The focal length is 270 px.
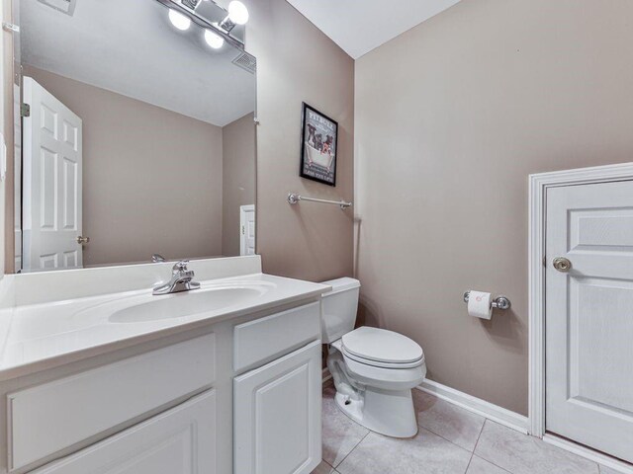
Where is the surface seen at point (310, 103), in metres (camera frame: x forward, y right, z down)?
(1.70, -0.04, -0.85)

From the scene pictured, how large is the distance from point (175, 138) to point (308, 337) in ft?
3.32

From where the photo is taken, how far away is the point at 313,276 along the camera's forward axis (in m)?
1.71

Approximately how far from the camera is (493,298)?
1435 millimetres

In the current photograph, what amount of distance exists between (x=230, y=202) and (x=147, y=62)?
0.65 metres

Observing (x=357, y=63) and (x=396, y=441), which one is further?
(x=357, y=63)

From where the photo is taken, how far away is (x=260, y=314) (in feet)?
2.78

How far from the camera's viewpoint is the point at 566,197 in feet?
4.07

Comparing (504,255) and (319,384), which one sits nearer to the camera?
(319,384)

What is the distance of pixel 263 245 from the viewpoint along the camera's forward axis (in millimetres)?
1443

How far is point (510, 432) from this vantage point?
4.45 ft

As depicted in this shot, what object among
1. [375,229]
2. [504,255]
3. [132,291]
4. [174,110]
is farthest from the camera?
[375,229]

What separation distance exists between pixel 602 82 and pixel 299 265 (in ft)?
5.44

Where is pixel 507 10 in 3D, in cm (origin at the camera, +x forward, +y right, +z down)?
(139, 99, -118)

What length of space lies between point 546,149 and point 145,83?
6.00ft

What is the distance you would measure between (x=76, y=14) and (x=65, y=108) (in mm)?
334

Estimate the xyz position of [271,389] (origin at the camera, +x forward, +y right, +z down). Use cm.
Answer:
(87, -15, 50)

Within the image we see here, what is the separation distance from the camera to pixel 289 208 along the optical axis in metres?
1.57

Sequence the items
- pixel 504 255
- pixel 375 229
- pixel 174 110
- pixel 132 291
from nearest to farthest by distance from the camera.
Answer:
pixel 132 291 < pixel 174 110 < pixel 504 255 < pixel 375 229

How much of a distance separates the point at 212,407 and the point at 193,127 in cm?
112

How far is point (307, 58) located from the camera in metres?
1.68

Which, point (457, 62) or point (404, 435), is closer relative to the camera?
point (404, 435)

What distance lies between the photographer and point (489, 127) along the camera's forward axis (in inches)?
57.2
